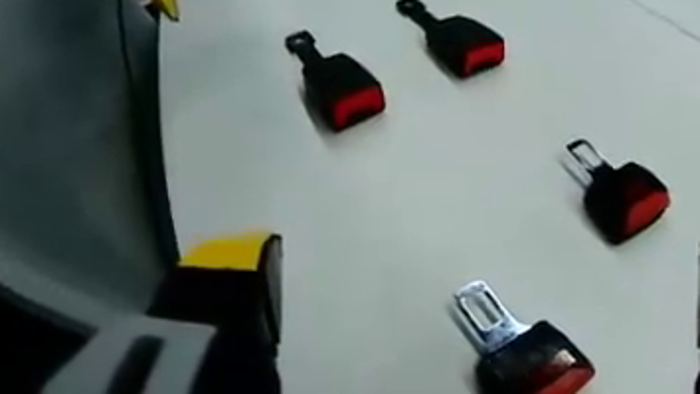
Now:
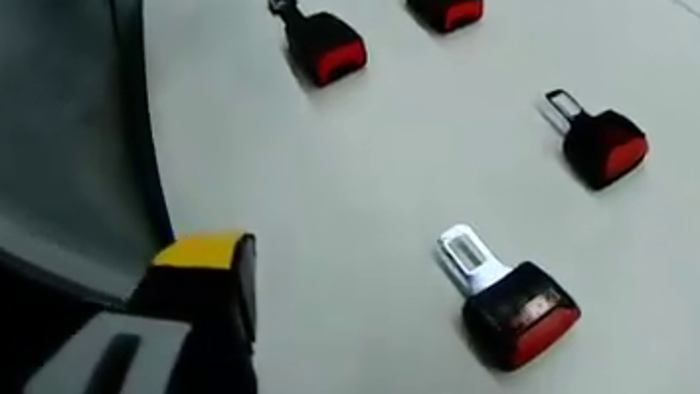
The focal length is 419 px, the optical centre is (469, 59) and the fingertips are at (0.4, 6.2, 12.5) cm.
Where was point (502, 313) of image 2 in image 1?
[515, 371]
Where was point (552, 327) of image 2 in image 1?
[566, 386]
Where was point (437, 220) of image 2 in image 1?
[455, 275]
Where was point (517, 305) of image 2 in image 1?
[531, 364]
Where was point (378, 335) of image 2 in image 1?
[391, 388]
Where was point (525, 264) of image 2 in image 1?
[540, 323]
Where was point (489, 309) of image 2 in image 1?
[503, 368]
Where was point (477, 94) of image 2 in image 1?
[497, 142]
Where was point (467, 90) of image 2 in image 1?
[487, 138]
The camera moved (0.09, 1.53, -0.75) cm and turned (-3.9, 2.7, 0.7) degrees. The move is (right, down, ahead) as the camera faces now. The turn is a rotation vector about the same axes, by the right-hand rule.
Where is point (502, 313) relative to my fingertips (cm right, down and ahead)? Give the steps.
Same point in image 1: (515, 371)
Lens distortion: too large to triangulate
Depth by eye: about 17.6 cm
Right of the camera: about 1.6 cm
Down from the camera: about 12.3 cm
Offset = (right, down, depth) - fingertips = (1.6, 12.3, 17.6) - (0.4, 6.2, 12.5) = (1.2, 6.1, 5.1) cm
Between the fingers? no
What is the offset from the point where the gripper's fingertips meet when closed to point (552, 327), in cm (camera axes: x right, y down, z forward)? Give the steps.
Same point in image 1: (566, 386)
Lens distortion: too large to triangulate
Depth by eye: about 17.1 cm
Right of the camera: about 4.1 cm
Down from the camera: about 13.1 cm
Offset = (right, down, depth) - fingertips = (4.1, 13.1, 17.1) - (0.4, 6.2, 12.5) = (3.7, 6.9, 4.6) cm
Between the fingers? no
